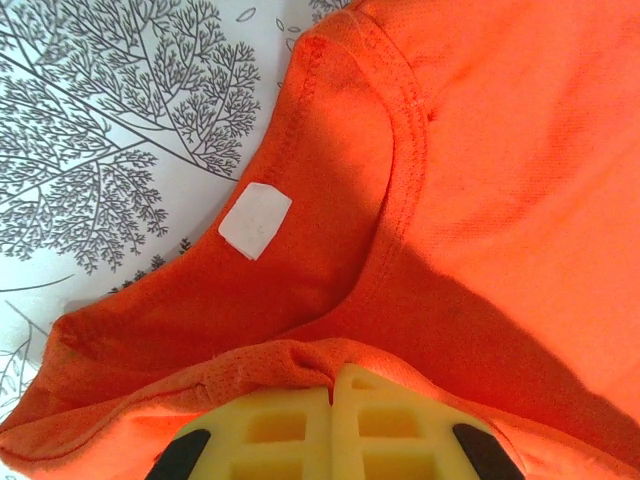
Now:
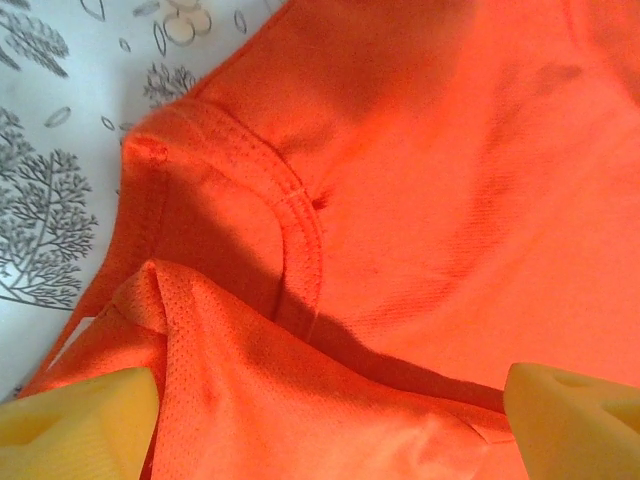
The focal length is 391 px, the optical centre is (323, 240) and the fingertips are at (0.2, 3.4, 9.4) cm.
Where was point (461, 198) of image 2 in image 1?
[540, 132]
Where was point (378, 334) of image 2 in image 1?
[458, 243]
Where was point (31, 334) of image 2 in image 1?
[202, 195]
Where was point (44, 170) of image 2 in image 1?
[230, 58]
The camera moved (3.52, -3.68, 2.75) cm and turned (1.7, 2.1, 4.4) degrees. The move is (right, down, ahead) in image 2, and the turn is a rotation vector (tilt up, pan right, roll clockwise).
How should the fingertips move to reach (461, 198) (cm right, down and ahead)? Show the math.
In image 1: (540, 132)
Lens distortion: small
Without the rotation = (540, 132) rotated by (-1.7, -2.1, -4.4) degrees = (512, 131)
Disparity in y = 131 − 198 = -67 px
Pixels from centre = 131 − 240 = -109 px
Depth = (focal length × move down − pixels from centre × move ahead) / disparity = (391 × (-3.68) − (-109) × 2.75) / (-67) = (-1438.88 − (-299.75)) / (-67) = -1139.13 / (-67) = 17.0 cm
Right of the camera = (x − centre x) × depth / focal length = (461 − 323) × 17.0 / 391 = 6.0 cm
Down from the camera = (y − centre y) × depth / focal length = (198 − 240) × 17.0 / 391 = -1.8 cm
From the fingertips = (right, down, depth) − fingertips = (6.0, -1.8, 17.0) − (0.2, 3.4, 9.4) = (5.8, -5.2, 7.6) cm
Would closing now pinch that exact spot? no
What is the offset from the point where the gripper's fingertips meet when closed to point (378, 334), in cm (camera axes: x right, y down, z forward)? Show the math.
In image 1: (458, 243)
Lens distortion: small
Without the rotation = (458, 243) rotated by (-1.7, -2.1, -4.4) degrees = (442, 245)
Disparity in y = 245 − 334 = -89 px
Pixels from centre = 245 − 240 = 5 px
Depth = (focal length × move down − pixels from centre × move ahead) / disparity = (391 × (-3.68) − 5 × 2.75) / (-89) = (-1438.88 − 13.75) / (-89) = -1452.63 / (-89) = 16.3 cm
Right of the camera = (x − centre x) × depth / focal length = (378 − 323) × 16.3 / 391 = 2.3 cm
Down from the camera = (y − centre y) × depth / focal length = (334 − 240) × 16.3 / 391 = 3.9 cm
From the fingertips = (right, down, depth) − fingertips = (2.3, 3.9, 16.3) − (0.2, 3.4, 9.4) = (2.1, 0.5, 6.9) cm
Would closing now pinch that exact spot? no
